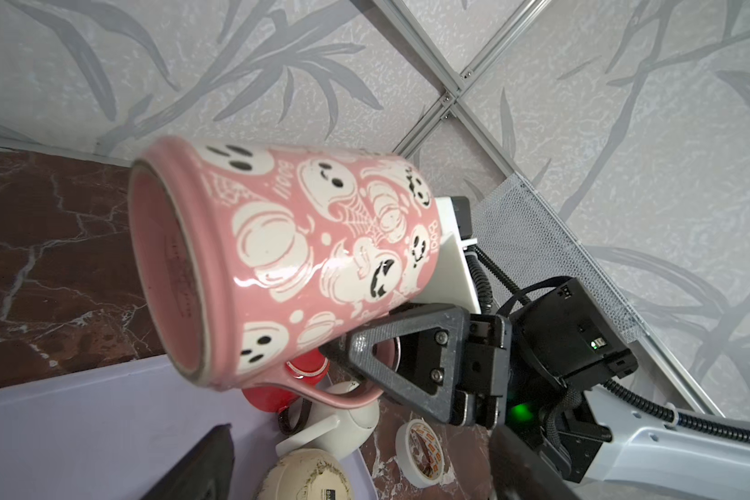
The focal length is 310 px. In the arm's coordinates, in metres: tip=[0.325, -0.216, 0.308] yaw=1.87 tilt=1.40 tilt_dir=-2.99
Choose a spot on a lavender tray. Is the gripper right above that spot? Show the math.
Lavender tray: at (50, 453)
Spot straight below the gripper: below the picture
Error right in the picture ~ -0.088 m
Error up in the picture ~ 0.065 m
Picture right, in the arm's axes = (cos(yaw), sin(yaw)) = (cos(1.87), sin(1.87)) = (-0.295, 0.956)
Picture up, in the arm's axes = (-sin(yaw), cos(yaw)) = (-0.956, -0.295)
Move = error right * picture right + error up * picture up = -0.088 * (-0.295, 0.956) + 0.065 * (-0.956, -0.295) = (-0.036, -0.103) m
Goal = tip + move = (0.325, -0.216) + (-0.036, -0.103) = (0.289, -0.319) m
Distance to move = sqrt((-0.036)**2 + (-0.103)**2) = 0.109 m
Lined up (within 0.02 m)? 0.109 >= 0.02, so no
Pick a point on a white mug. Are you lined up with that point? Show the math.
White mug: at (337, 430)
Spot straight below the gripper: below the picture
Error right in the picture ~ 0.137 m
Error up in the picture ~ 0.116 m
Picture right, in the arm's axes = (cos(yaw), sin(yaw)) = (cos(1.87), sin(1.87)) = (-0.295, 0.956)
Picture up, in the arm's axes = (-sin(yaw), cos(yaw)) = (-0.956, -0.295)
Move = error right * picture right + error up * picture up = 0.137 * (-0.295, 0.956) + 0.116 * (-0.956, -0.295) = (-0.151, 0.097) m
Goal = tip + move = (0.325, -0.216) + (-0.151, 0.097) = (0.174, -0.119) m
Distance to move = sqrt((-0.151)**2 + 0.097**2) = 0.179 m
Lined up (within 0.02 m)? 0.179 >= 0.02, so no
